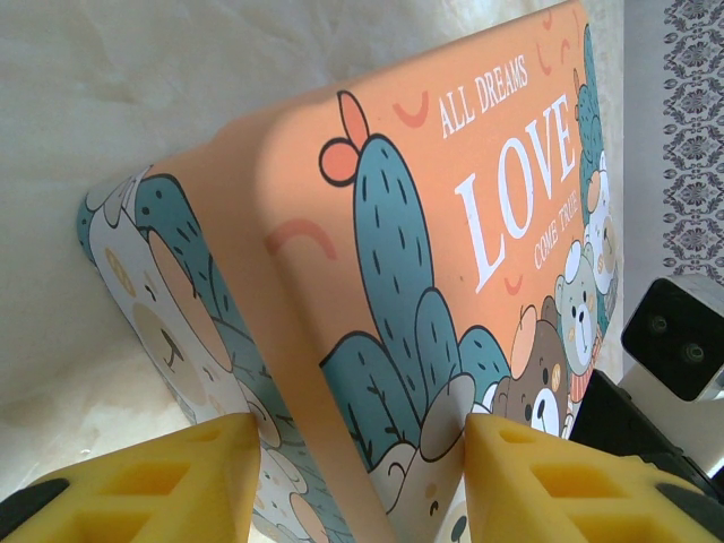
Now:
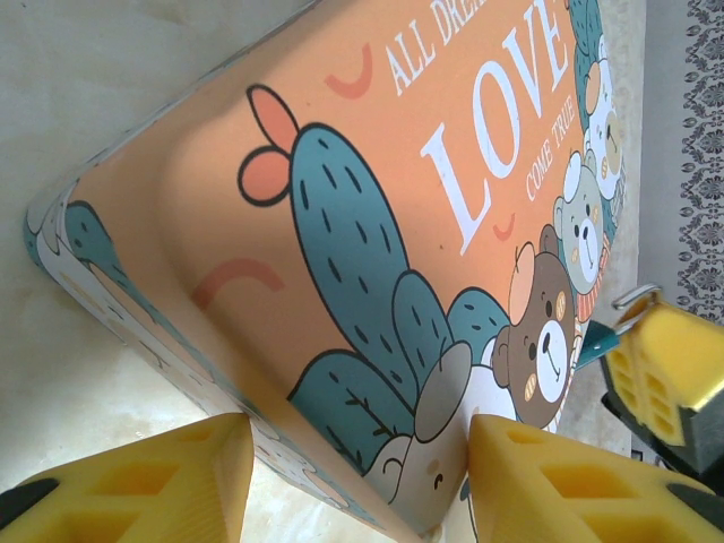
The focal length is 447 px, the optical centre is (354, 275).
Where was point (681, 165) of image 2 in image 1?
[663, 172]
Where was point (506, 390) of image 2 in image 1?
hidden
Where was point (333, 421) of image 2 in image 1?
moved
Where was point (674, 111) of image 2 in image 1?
[655, 118]
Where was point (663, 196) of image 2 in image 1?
[646, 202]
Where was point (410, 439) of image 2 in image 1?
moved
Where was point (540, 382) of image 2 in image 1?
hidden
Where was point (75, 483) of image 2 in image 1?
on the gripper
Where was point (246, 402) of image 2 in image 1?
on the gripper
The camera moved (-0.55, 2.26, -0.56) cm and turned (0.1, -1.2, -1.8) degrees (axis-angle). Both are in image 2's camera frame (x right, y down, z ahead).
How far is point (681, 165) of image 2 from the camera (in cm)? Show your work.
Same point in image 1: (663, 172)
Lens distortion: small
Without the rotation = (663, 172) rotated by (-0.1, 1.2, 1.8) degrees = (680, 181)
Disparity in y = 181 - 165 = 16 px
Pixels from centre = 181 - 275 = -94 px
Depth = (focal length * move down - pixels from centre * move ahead) / disparity = (447 * 2.26 - (-94) * (-0.56)) / 16 = (1010.22 - 52.64) / 16 = 957.58 / 16 = 59.8 cm
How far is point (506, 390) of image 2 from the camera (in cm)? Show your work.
Same point in image 1: hidden, so can't triangulate
Depth by eye: about 10.6 cm
